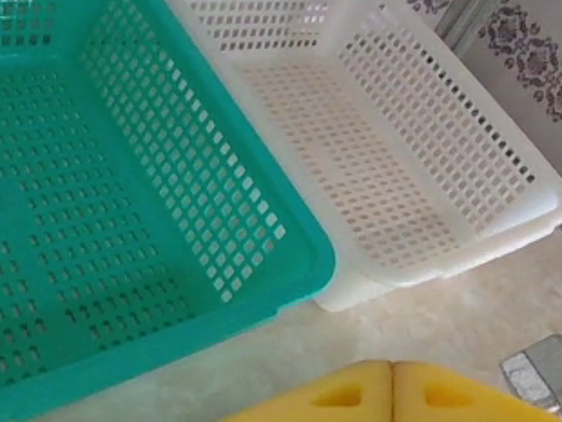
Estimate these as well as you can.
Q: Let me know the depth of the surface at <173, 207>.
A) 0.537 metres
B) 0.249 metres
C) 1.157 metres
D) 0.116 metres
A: A
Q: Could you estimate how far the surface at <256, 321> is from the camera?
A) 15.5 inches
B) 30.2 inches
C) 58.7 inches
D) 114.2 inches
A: A
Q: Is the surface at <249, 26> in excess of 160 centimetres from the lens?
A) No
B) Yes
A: A
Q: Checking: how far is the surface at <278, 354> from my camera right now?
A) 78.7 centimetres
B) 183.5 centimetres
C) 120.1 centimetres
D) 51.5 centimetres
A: D
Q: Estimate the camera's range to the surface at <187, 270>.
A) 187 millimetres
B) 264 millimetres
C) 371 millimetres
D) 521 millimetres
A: D
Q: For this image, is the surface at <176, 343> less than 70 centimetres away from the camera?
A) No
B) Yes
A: B
